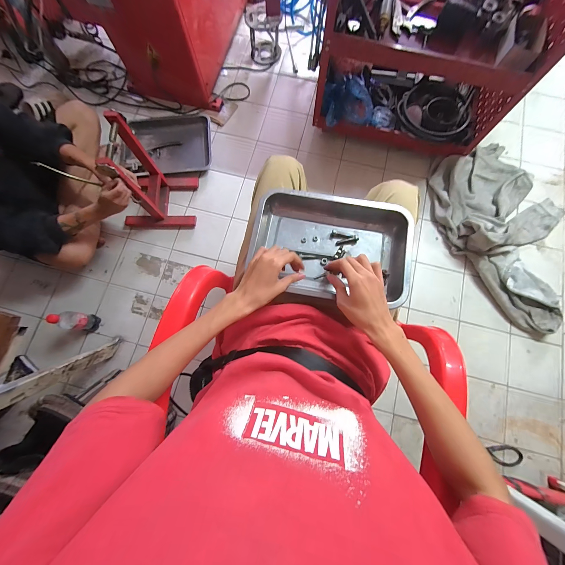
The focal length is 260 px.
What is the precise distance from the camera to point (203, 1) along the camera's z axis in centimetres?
135.5

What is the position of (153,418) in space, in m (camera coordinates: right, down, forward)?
(-0.165, 0.174, 0.327)

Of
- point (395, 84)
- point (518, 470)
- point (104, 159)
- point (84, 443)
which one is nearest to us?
point (84, 443)

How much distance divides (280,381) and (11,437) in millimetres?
1324

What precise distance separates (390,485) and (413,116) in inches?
57.99

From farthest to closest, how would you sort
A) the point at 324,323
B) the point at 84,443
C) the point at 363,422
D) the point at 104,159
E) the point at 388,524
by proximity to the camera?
the point at 104,159, the point at 324,323, the point at 363,422, the point at 84,443, the point at 388,524

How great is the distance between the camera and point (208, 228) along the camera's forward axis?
115.9 centimetres

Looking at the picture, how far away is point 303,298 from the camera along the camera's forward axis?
1.669 ft

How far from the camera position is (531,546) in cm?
25.7

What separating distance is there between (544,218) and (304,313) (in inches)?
56.36

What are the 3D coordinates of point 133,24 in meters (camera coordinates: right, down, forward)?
(-0.629, -1.089, 1.078)

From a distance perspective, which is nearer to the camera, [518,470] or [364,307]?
[364,307]

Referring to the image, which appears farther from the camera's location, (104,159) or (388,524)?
(104,159)

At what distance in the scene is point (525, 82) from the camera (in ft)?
2.933

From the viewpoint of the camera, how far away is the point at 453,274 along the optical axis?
1.113m

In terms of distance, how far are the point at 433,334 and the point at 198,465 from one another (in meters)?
0.458

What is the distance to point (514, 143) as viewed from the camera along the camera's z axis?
4.252ft

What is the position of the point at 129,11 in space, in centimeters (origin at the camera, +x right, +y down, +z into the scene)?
(-61.5, -108.7, 102.5)

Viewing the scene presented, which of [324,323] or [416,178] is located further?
[416,178]

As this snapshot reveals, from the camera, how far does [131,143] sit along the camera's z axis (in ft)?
3.060

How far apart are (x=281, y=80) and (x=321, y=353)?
1591 mm

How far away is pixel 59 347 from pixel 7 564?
3.654ft

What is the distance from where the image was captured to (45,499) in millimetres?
212
